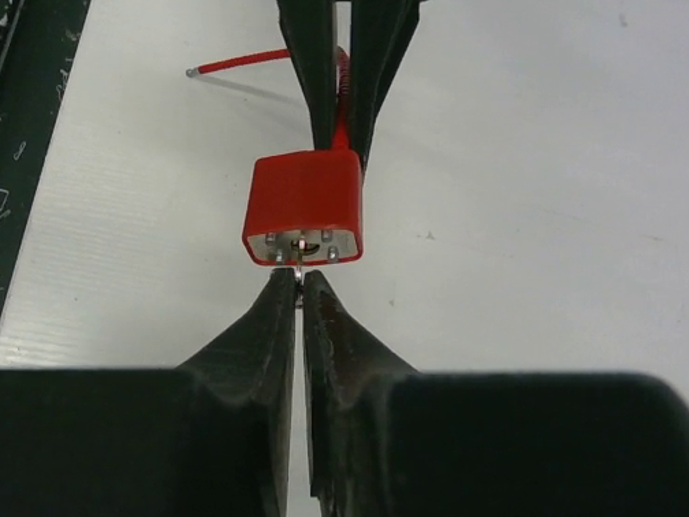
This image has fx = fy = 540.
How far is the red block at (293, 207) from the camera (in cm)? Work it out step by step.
Physical size ≈ 3.2 cm
Edges: (248, 207), (361, 207)
Apparent size = 361 - 248 = 113 px
Distance from the camera = focal length * physical size / apparent size = 540 * 3.2 / 113 = 15.3 cm
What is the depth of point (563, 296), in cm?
42.8
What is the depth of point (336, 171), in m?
0.16
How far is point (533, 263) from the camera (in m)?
0.43
